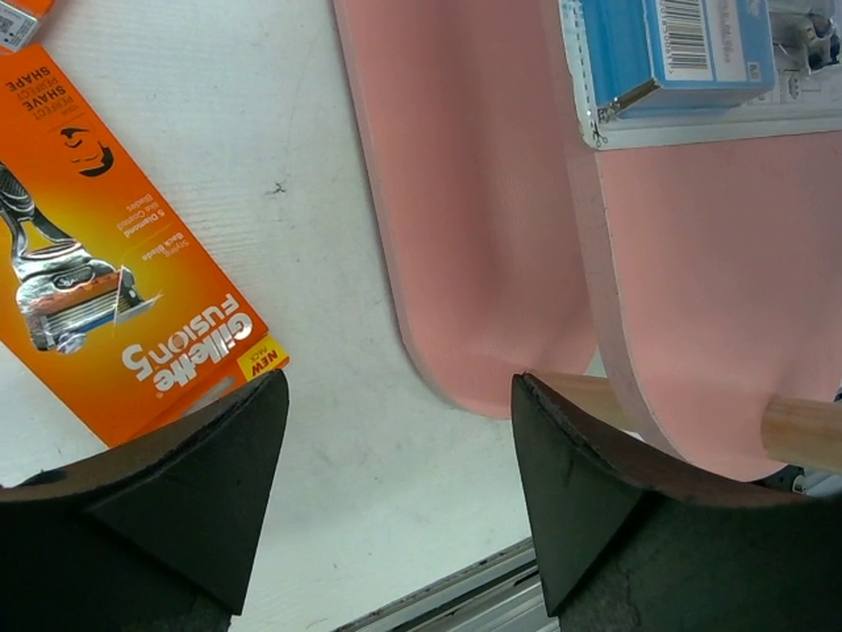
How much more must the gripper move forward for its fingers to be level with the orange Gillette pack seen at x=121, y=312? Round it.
8 centimeters ahead.

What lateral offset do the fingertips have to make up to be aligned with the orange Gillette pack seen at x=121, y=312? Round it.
Something like 15 centimeters to the left.

